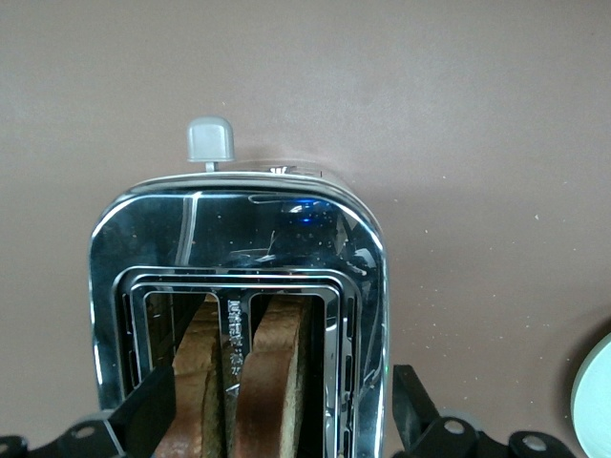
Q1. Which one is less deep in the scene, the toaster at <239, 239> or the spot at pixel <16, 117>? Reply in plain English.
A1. The toaster at <239, 239> sits closer.

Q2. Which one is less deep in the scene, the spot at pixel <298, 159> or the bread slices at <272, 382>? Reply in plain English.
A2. The bread slices at <272, 382> sits closer.

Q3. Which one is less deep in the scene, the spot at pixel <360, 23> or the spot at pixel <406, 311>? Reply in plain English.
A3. The spot at pixel <360, 23> sits closer.

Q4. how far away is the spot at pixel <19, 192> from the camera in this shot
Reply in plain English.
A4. It's roughly 35.8 cm from the lens.

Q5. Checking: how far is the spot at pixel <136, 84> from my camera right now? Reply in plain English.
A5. The camera is 33.5 cm from the spot at pixel <136, 84>.

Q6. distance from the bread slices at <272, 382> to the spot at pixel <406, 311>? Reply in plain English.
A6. ~24.5 cm

